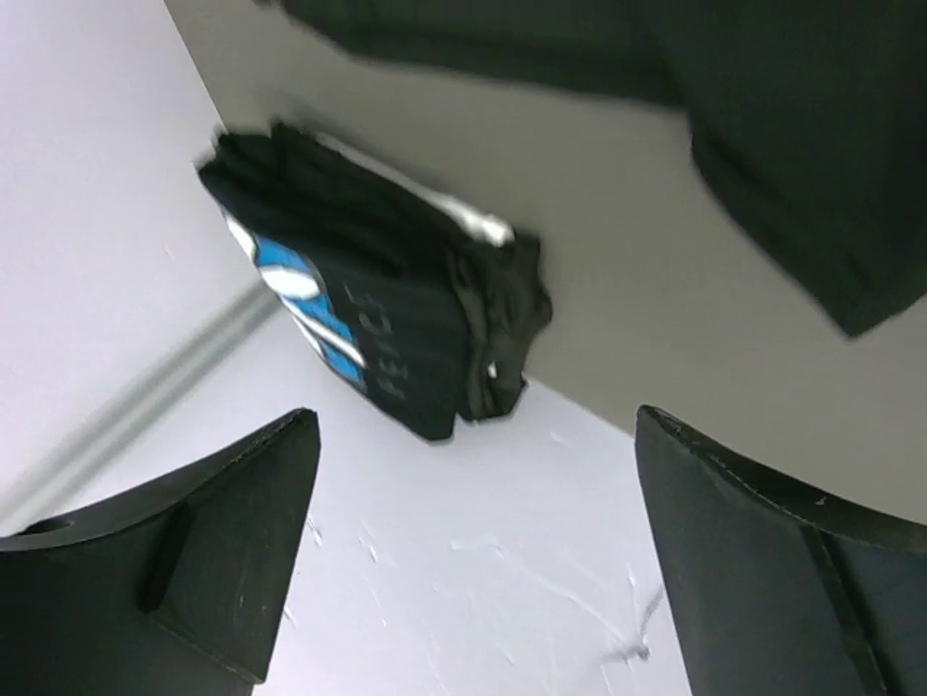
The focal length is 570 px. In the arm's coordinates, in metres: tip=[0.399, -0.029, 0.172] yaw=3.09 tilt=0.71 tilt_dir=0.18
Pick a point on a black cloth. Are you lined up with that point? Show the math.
Black cloth: at (803, 94)
Where the gripper would land if lowered vertically: (718, 153)
Gap right in the picture ~ 0.017 m
Gap up in the picture ~ 0.032 m
Picture right, in the arm's axes = (cos(yaw), sin(yaw)) = (cos(3.09), sin(3.09)) = (-0.999, 0.052)
Picture up, in the arm's axes = (-sin(yaw), cos(yaw)) = (-0.052, -0.999)
Move = gap right * picture right + gap up * picture up = 0.017 * (-0.999, 0.052) + 0.032 * (-0.052, -0.999) = (-0.019, -0.031) m
Target = tip + move = (0.399, -0.029) + (-0.019, -0.031) = (0.380, -0.060) m
Distance to move = sqrt((-0.019)**2 + (-0.031)**2) = 0.036 m
Lined up (within 0.02 m)? 0.036 >= 0.02, so no
